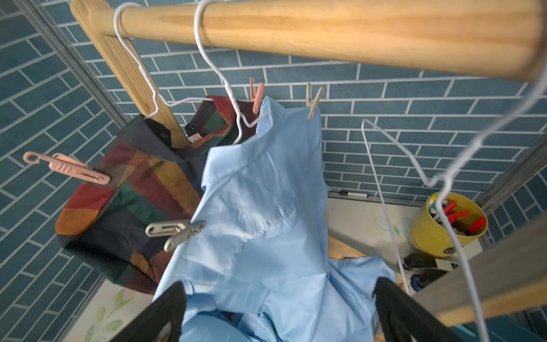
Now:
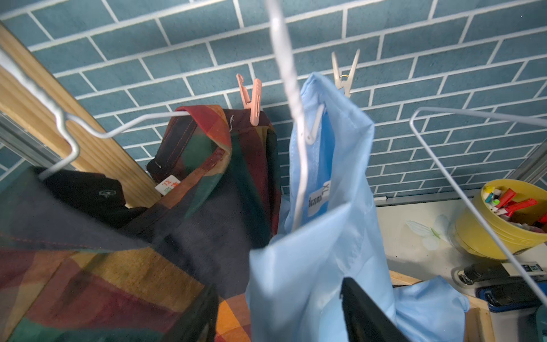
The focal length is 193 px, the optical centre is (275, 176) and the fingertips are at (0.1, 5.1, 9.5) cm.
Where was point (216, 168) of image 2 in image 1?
[222, 133]
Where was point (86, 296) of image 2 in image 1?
[149, 181]
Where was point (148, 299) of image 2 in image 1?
[175, 197]
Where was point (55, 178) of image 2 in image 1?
[148, 121]
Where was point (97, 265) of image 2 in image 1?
[156, 168]
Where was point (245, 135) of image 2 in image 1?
[246, 118]
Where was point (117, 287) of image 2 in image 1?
[162, 183]
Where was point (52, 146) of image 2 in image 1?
[138, 105]
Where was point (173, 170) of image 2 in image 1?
[199, 130]
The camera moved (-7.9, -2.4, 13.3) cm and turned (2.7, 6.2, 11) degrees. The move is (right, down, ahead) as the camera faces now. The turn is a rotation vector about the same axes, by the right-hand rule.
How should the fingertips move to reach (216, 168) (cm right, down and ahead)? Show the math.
Same point in image 1: (222, 133)
Lens distortion: small
With the camera's turn undone = (222, 133) rotated by (-2.7, -6.2, -11) degrees = (193, 154)
Shift in x = 193 − 216 = -23 px
Pixels from centre = 193 − 275 = -82 px
Depth = (focal length × move right − pixels from centre × move ahead) / shift = (193 × (-7.9) − (-82) × 13.3) / (-23) = (-1524.7 − (-1090.6)) / (-23) = -434.1 / (-23) = 18.9 cm
Right of the camera = (x − centre x) × depth / focal length = (216 − 275) × 18.9 / 193 = -5.8 cm
Down from the camera = (y − centre y) × depth / focal length = (168 − 176) × 18.9 / 193 = -0.8 cm
From the fingertips = (right, down, depth) − fingertips = (-5.8, -0.8, 18.9) − (0.1, 5.1, 9.5) = (-5.9, -5.9, 9.4) cm
Is that point where the fingertips would close? no
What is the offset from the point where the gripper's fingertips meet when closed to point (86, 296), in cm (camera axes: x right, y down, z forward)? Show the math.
Same point in image 1: (149, 181)
Lens distortion: small, but non-square pixels can throw off triangulation
Depth ≈ 14.4 cm
Right of the camera ≈ -14.3 cm
Down from the camera ≈ 8.4 cm
From the fingertips = (right, down, depth) − fingertips = (-14.3, 8.4, 14.4) − (0.1, 5.1, 9.5) = (-14.4, 3.3, 4.9) cm
Is that point where the fingertips would close? no
